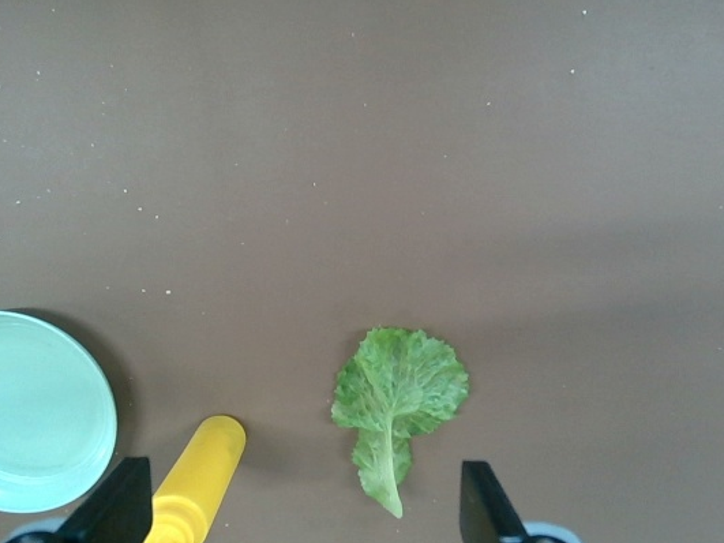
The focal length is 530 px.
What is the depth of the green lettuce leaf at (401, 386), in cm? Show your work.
Physical size ≈ 14.0 cm
Opposite edges: (357, 467), (429, 336)
Size in pixels = √((429 - 357)² + (467 - 336)²) = 149 px
Depth = focal length · physical size / size in pixels = 530 · 14.0 / 149 = 49.8 cm
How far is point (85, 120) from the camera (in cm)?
44.6
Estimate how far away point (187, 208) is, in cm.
45.9
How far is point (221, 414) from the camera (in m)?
0.497
